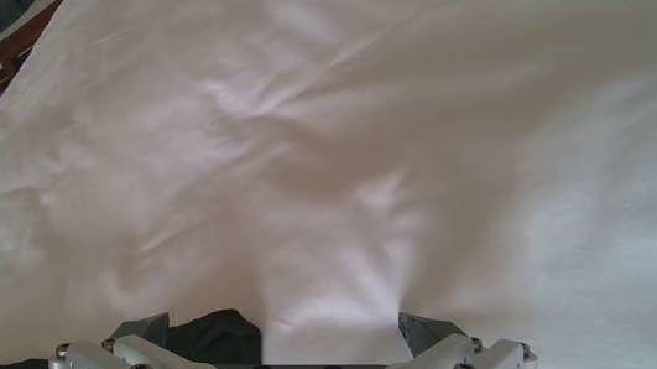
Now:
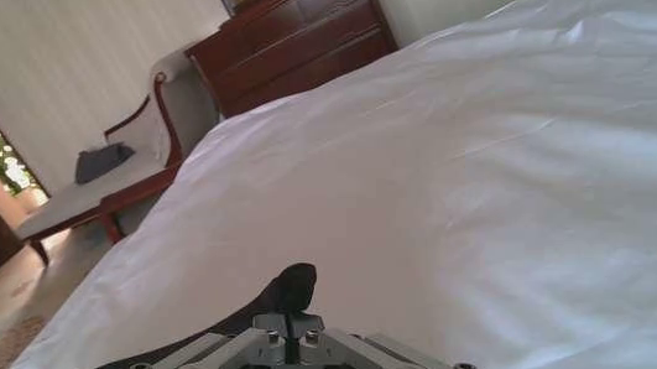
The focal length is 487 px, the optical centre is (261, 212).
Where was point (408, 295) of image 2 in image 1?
[254, 32]
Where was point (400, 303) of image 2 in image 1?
[246, 42]
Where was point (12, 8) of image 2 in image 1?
out of view
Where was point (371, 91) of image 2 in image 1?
out of view
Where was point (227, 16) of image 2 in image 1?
out of view
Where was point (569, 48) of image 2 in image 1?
out of view
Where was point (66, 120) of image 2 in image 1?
out of view
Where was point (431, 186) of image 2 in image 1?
out of view
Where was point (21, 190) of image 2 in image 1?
out of view
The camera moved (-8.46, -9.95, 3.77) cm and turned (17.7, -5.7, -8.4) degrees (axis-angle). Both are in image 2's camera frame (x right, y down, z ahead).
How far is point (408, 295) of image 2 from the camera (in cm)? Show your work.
Match in image 1: (254, 32)
Lens distortion: small
Without the rotation = (254, 32) rotated by (-17.7, 5.7, 8.4) degrees = (316, 193)
Parallax in y = 193 - 295 = -102 px
Pixels from centre = 193 - 212 = -19 px
Depth = (focal length * move down - pixels from centre * move ahead) / parallax = (487 * (-9.95) - (-19) * 3.77) / (-102) = (-4845.65 - (-71.63)) / (-102) = -4774.02 / (-102) = 46.8 cm
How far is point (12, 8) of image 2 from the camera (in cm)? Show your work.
Match in image 1: out of view, so can't triangulate
Estimated depth ≈ 354.3 cm
